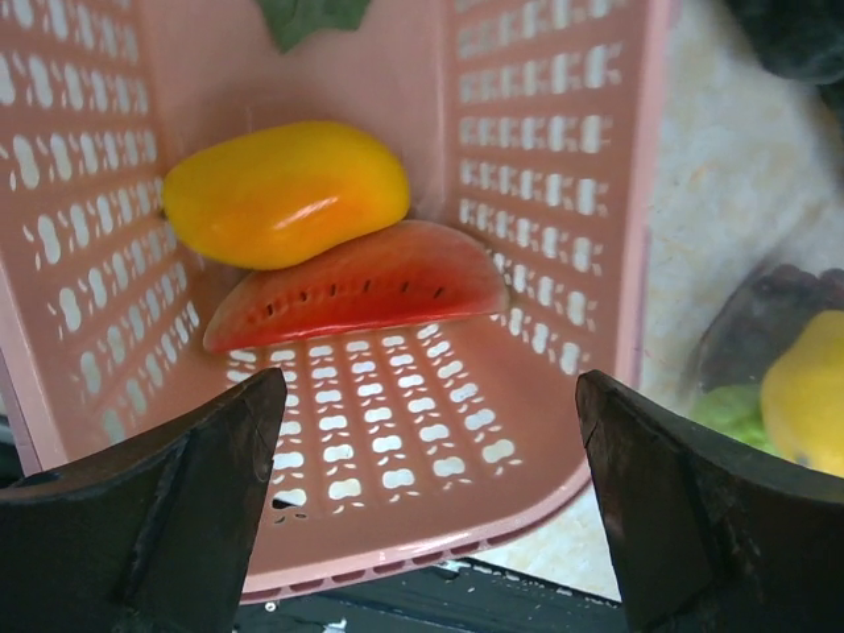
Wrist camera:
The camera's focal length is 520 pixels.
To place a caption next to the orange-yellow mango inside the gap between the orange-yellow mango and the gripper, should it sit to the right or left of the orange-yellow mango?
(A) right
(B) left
(A) right
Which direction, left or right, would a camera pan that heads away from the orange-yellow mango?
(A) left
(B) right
(B) right
